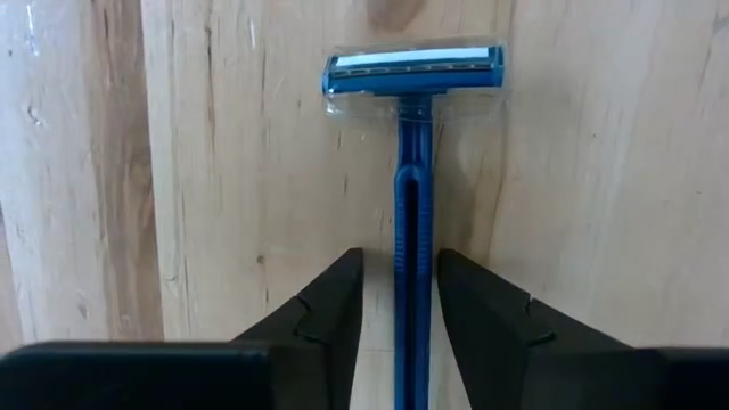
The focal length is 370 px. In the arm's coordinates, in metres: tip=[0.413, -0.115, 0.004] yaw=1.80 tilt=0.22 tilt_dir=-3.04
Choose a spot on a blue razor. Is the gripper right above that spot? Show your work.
Blue razor: pixel (412, 229)
Going straight down, the gripper lands at: (400, 272)
Offset right in the picture: about 0.001 m
Offset up in the picture: about 0.016 m
Picture right, in the arm's axes = (cos(yaw), sin(yaw)) = (cos(1.80), sin(1.80)) = (-0.227, 0.974)
Picture up, in the arm's axes = (-sin(yaw), cos(yaw)) = (-0.974, -0.227)
Move = offset right * picture right + offset up * picture up = 0.001 * (-0.227, 0.974) + 0.016 * (-0.974, -0.227) = (-0.016, -0.003) m
New position = tip + move = (0.413, -0.115) + (-0.016, -0.003) = (0.397, -0.118) m
Length of the move = sqrt((-0.016)^2 + (-0.003)^2) = 0.016 m
Lined up (within 0.02 m)? 0.016 < 0.02, so yes
